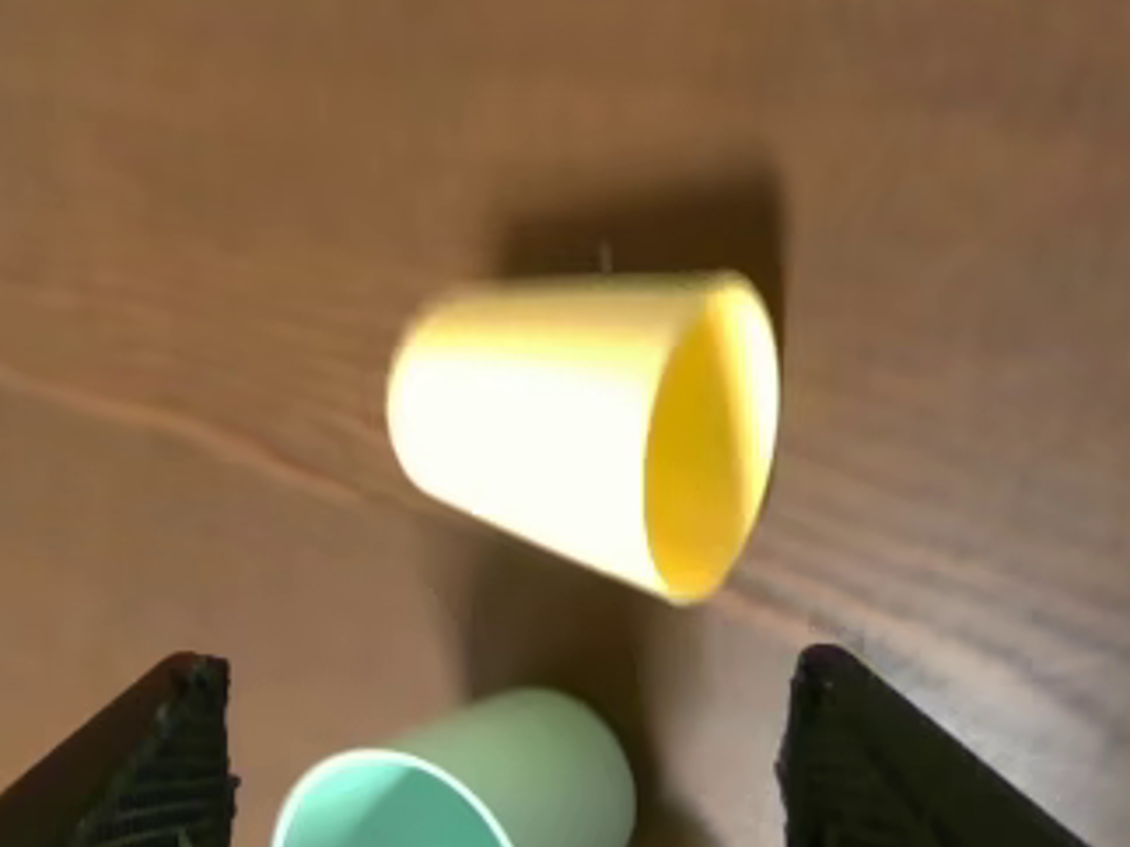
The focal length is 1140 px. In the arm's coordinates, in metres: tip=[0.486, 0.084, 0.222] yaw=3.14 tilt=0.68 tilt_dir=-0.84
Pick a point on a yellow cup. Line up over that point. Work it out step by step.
Yellow cup: pixel (585, 393)
Going straight down, the gripper lands at: (895, 467)
Offset right in the image ≈ -0.057 m
Offset up in the image ≈ 0.020 m
Image right, in the arm's axes = (cos(yaw), sin(yaw)) = (cos(3.14), sin(3.14)) = (-1.000, 0.002)
Image up, in the arm's axes = (-sin(yaw), cos(yaw)) = (-0.002, -1.000)
Move = offset right × image right + offset up × image up = -0.057 × (-1.000, 0.002) + 0.020 × (-0.002, -1.000) = (0.057, -0.020) m
Goal = tip + move = (0.486, 0.084) + (0.057, -0.020) = (0.543, 0.064) m
Distance to move = √(0.057² + (-0.020)²) = 0.060 m
Already lined up (within 0.02 m)? 0.060 ≥ 0.02, so no
